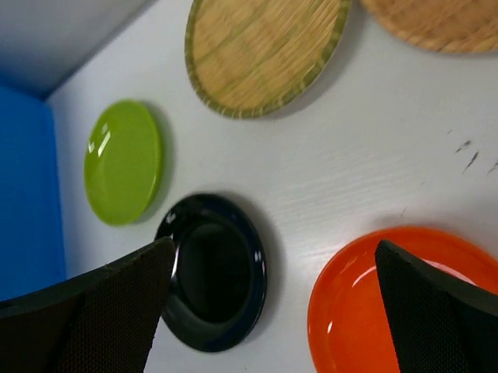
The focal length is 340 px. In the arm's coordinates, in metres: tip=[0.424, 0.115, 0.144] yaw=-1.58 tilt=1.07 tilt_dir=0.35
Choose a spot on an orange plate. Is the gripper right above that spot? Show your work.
Orange plate: at (350, 341)
Spot straight below the gripper: (366, 242)
Error right in the picture ≈ -0.018 m
Error up in the picture ≈ -0.074 m
Picture right, in the arm's axes = (cos(yaw), sin(yaw)) = (cos(-1.58), sin(-1.58)) = (-0.009, -1.000)
Picture up, in the arm's axes = (-sin(yaw), cos(yaw)) = (1.000, -0.009)
Move = error right × picture right + error up × picture up = -0.018 × (-0.009, -1.000) + (-0.074) × (1.000, -0.009) = (-0.074, 0.019) m
New position = tip + move = (0.424, 0.115) + (-0.074, 0.019) = (0.350, 0.134) m
Length of the move = √((-0.074)² + 0.019²) = 0.076 m
Lined up (within 0.02 m)? 0.076 ≥ 0.02, so no
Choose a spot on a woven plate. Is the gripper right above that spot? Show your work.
Woven plate: at (257, 50)
Spot straight below the gripper: (366, 242)
Error right in the picture ≈ -0.100 m
Error up in the picture ≈ 0.173 m
Picture right, in the arm's axes = (cos(yaw), sin(yaw)) = (cos(-1.58), sin(-1.58)) = (-0.009, -1.000)
Picture up, in the arm's axes = (-sin(yaw), cos(yaw)) = (1.000, -0.009)
Move = error right × picture right + error up × picture up = -0.100 × (-0.009, -1.000) + 0.173 × (1.000, -0.009) = (0.174, 0.098) m
New position = tip + move = (0.424, 0.115) + (0.174, 0.098) = (0.598, 0.213) m
Length of the move = √(0.174² + 0.098²) = 0.200 m
Lined up (within 0.02 m)? 0.200 ≥ 0.02, so no
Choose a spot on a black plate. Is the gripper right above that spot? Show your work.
Black plate: at (214, 305)
Spot straight below the gripper: (366, 242)
Error right in the picture ≈ -0.154 m
Error up in the picture ≈ -0.062 m
Picture right, in the arm's axes = (cos(yaw), sin(yaw)) = (cos(-1.58), sin(-1.58)) = (-0.009, -1.000)
Picture up, in the arm's axes = (-sin(yaw), cos(yaw)) = (1.000, -0.009)
Move = error right × picture right + error up × picture up = -0.154 × (-0.009, -1.000) + (-0.062) × (1.000, -0.009) = (-0.061, 0.155) m
New position = tip + move = (0.424, 0.115) + (-0.061, 0.155) = (0.363, 0.270) m
Length of the move = √((-0.061)² + 0.155²) = 0.167 m
Lined up (within 0.02 m)? 0.167 ≥ 0.02, so no
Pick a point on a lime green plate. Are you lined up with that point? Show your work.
Lime green plate: at (123, 153)
Spot straight below the gripper: (366, 242)
Error right in the picture ≈ -0.304 m
Error up in the picture ≈ 0.104 m
Picture right, in the arm's axes = (cos(yaw), sin(yaw)) = (cos(-1.58), sin(-1.58)) = (-0.009, -1.000)
Picture up, in the arm's axes = (-sin(yaw), cos(yaw)) = (1.000, -0.009)
Move = error right × picture right + error up × picture up = -0.304 × (-0.009, -1.000) + 0.104 × (1.000, -0.009) = (0.107, 0.303) m
New position = tip + move = (0.424, 0.115) + (0.107, 0.303) = (0.531, 0.418) m
Length of the move = √(0.107² + 0.303²) = 0.321 m
Lined up (within 0.02 m)? 0.321 ≥ 0.02, so no
